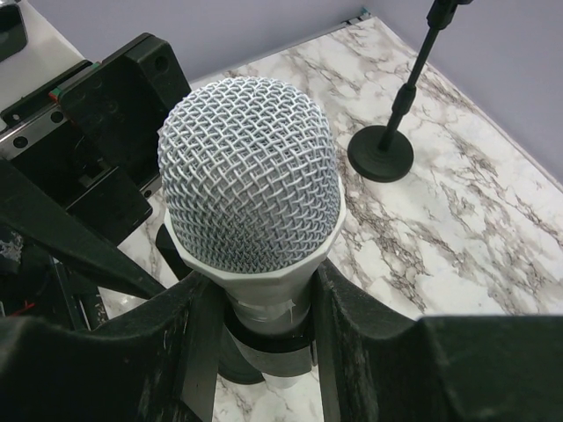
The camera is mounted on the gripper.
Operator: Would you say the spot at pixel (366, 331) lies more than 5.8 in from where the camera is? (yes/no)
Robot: No.
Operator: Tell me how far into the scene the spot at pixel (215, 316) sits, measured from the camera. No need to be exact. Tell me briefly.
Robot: The spot at pixel (215, 316) lies at roughly 4 in from the camera.
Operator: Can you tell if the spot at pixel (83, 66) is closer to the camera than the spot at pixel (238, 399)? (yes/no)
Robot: Yes.
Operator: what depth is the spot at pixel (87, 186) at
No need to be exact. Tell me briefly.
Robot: Along the camera's viewing axis, the spot at pixel (87, 186) is 8 in out.
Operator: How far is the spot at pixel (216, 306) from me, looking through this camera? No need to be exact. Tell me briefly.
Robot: The spot at pixel (216, 306) is at a depth of 4 in.
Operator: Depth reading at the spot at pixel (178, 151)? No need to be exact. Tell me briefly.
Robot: The spot at pixel (178, 151) appears at a camera distance of 3 in.
